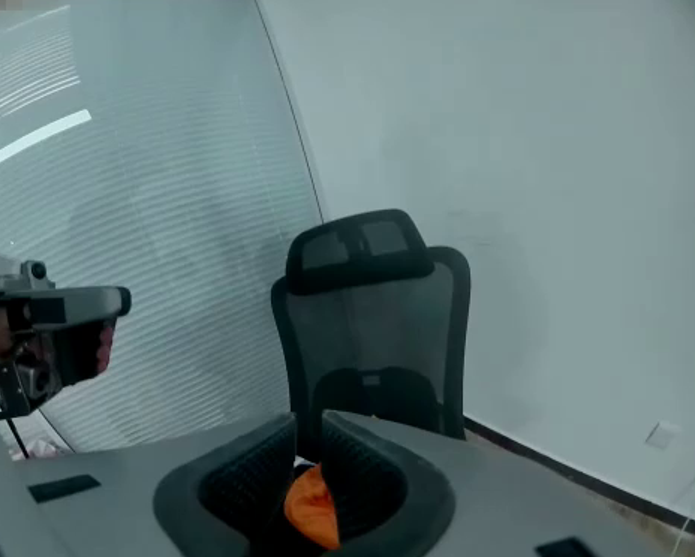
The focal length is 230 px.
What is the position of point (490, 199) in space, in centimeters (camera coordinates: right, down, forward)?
(37.2, -20.5, 54.5)

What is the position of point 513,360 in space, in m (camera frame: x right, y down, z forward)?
(0.568, 0.258, 0.669)

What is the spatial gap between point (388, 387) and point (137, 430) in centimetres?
76.9

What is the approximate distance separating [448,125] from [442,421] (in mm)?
736

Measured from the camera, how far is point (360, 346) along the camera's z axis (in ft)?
1.850

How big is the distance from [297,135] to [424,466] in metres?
0.860

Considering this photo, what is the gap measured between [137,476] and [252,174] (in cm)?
73.2

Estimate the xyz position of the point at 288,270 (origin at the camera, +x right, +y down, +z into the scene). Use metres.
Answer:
(-0.150, -0.023, 0.562)

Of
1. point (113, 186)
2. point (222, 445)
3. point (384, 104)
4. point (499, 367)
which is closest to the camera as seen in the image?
point (222, 445)

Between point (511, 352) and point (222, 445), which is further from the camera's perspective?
point (511, 352)

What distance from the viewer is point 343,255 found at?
58.0cm

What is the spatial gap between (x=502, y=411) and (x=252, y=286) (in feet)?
3.472

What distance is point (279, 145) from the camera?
66.1cm

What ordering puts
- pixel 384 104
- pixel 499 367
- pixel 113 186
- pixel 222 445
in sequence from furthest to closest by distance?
pixel 499 367, pixel 384 104, pixel 113 186, pixel 222 445

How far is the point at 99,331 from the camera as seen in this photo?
11.3 cm

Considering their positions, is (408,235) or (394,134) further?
(394,134)

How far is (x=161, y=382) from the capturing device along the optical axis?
47.4 cm

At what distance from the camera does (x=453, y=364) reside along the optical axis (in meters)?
0.502

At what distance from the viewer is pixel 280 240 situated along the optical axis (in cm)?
69.7

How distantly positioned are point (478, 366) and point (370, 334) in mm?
496

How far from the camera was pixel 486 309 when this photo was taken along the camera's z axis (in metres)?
0.666

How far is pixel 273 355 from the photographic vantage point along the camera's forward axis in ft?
2.323

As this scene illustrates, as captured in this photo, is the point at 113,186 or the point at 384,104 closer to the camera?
the point at 113,186
